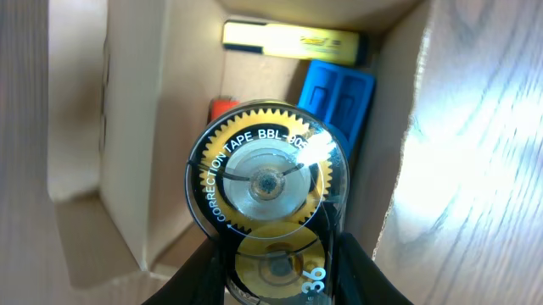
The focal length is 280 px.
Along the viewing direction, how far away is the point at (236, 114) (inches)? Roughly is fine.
3 inches

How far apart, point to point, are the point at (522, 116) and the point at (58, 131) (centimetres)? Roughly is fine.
38 centimetres

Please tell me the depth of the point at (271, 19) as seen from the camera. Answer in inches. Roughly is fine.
9 inches

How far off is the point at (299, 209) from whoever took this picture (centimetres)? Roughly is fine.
8 centimetres

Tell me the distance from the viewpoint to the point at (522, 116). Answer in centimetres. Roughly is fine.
22 centimetres

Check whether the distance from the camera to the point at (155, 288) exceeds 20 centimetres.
Yes

